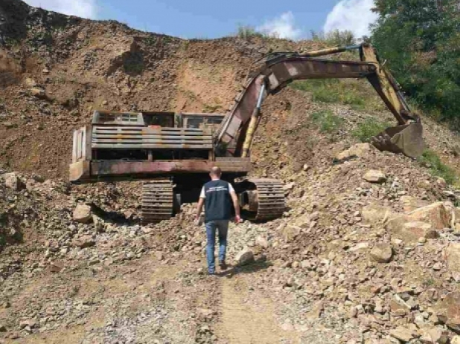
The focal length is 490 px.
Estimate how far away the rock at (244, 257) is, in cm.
647.7
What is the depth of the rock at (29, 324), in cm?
479.7
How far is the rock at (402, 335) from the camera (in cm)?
449.6
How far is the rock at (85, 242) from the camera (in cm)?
740.2
